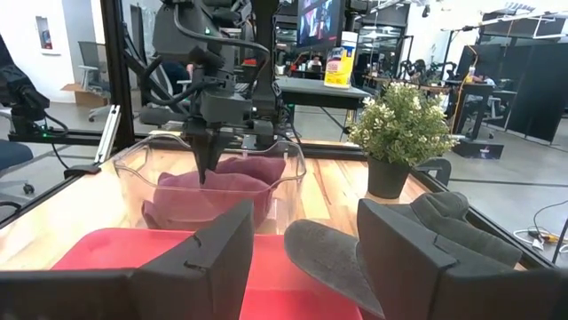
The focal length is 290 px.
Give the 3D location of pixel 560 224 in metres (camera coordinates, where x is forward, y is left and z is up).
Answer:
(2.288, -2.239, -0.503)

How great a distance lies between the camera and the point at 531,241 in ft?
6.681

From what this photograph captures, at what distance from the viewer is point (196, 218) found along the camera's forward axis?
1.186 ft

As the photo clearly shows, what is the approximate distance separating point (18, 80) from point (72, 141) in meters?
0.179

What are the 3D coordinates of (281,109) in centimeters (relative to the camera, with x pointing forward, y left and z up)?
(77.9, 0.1, 14.0)

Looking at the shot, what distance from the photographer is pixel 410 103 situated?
1.590 ft

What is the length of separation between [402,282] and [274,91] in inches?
25.19

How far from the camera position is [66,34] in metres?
3.952

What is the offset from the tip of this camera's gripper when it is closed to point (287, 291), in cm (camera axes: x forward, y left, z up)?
(22.0, 0.4, -13.0)

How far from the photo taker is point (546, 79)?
4.151 metres

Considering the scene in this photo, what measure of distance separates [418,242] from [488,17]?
19.257 ft

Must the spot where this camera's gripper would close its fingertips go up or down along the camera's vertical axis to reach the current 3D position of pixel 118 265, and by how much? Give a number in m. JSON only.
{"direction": "down", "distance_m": 0.088}

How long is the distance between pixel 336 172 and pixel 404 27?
16.979ft

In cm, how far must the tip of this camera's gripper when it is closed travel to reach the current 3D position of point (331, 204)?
43.3

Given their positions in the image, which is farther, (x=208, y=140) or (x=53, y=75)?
(x=53, y=75)

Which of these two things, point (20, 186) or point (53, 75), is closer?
point (20, 186)

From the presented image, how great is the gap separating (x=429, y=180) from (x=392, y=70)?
496.9 centimetres

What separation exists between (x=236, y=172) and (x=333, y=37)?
32.07 inches

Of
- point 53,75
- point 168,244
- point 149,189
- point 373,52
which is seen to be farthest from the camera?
point 373,52

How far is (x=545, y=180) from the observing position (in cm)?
316.4

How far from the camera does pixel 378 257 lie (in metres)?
0.088

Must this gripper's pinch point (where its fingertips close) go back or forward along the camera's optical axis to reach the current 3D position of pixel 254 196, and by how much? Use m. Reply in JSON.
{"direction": "forward", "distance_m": 0.250}

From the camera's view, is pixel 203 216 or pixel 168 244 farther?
pixel 203 216

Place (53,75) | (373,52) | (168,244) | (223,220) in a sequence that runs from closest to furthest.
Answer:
(223,220) → (168,244) → (53,75) → (373,52)

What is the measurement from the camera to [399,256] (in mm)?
76

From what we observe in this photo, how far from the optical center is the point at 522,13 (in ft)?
14.079

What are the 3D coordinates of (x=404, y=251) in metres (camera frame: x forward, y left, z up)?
(0.074, -0.031, -0.023)
